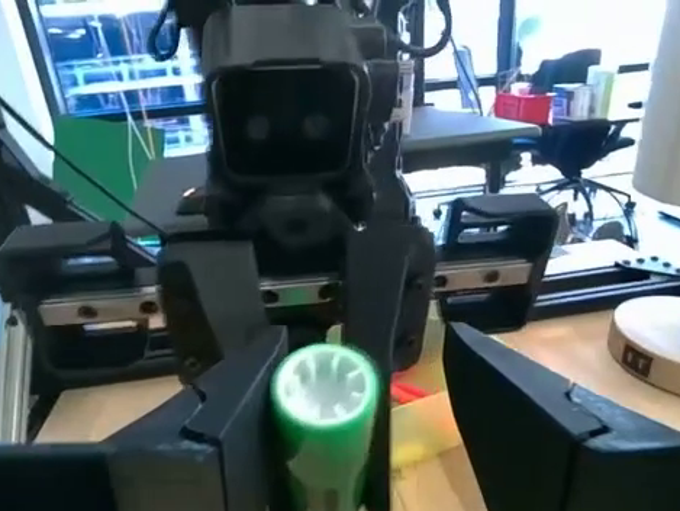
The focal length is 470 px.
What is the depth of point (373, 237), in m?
0.144
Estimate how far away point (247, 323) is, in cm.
13.4
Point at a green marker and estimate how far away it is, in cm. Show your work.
Location: (325, 378)
Edge pixels: (280, 433), (370, 433)
Size in pixels = 370 - 280 = 90 px
Actual size ≈ 1.6 cm
Depth = focal length · actual size / size in pixels = 470 · 1.6 / 90 = 8.4 cm
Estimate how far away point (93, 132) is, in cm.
295.7
